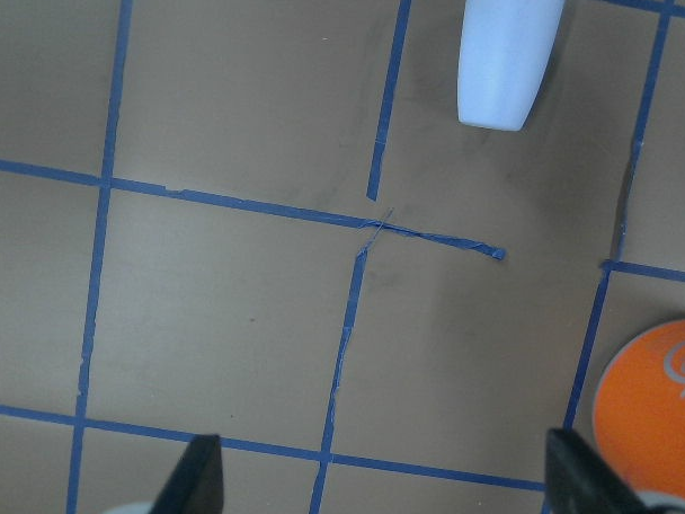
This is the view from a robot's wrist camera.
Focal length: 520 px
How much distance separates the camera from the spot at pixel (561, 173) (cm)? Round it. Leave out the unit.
49
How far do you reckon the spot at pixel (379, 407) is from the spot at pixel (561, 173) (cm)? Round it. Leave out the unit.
29
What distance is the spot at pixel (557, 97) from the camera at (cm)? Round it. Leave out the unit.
48
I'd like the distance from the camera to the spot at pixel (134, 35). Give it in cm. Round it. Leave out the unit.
46
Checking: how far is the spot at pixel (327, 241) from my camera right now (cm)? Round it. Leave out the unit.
50
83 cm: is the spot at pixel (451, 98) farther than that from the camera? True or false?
false
